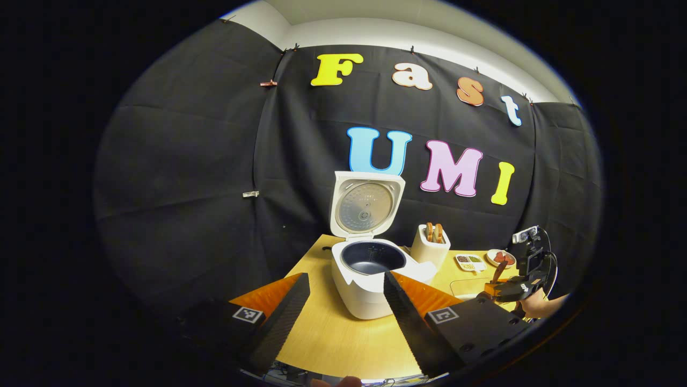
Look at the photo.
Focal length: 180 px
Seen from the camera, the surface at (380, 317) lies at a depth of 35 centimetres.
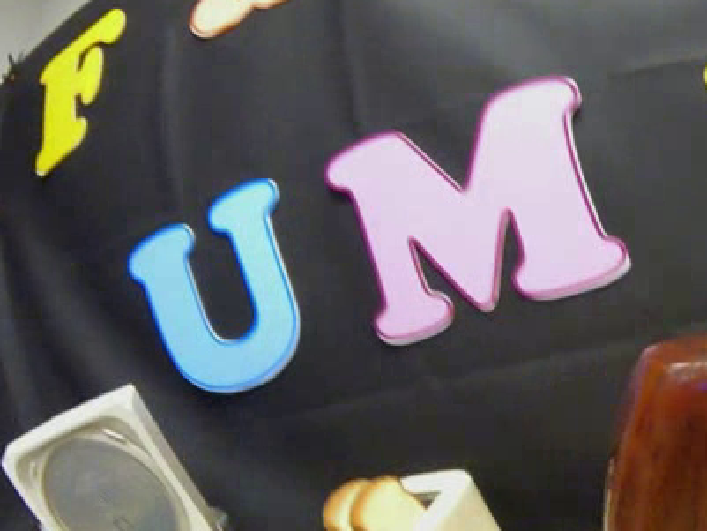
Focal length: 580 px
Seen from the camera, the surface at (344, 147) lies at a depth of 80 centimetres.
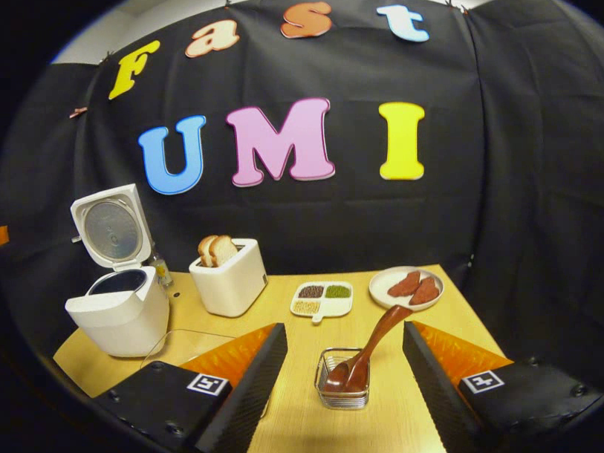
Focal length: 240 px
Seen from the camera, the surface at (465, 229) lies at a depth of 78 centimetres.
